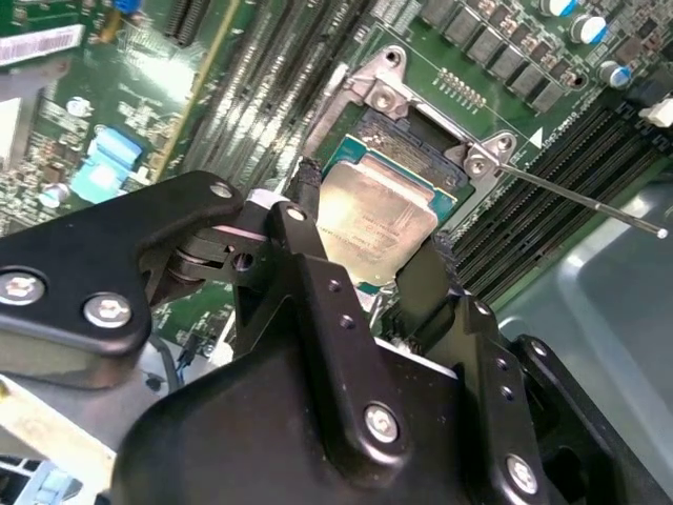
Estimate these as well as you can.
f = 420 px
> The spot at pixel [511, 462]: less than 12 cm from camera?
Yes.
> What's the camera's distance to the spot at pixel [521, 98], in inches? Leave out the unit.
6.1
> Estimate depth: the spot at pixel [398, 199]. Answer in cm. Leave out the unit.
13.9
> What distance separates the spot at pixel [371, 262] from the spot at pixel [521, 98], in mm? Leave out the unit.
83
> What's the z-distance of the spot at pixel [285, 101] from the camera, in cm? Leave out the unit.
15.8
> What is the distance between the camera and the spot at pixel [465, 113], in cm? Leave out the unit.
15.9
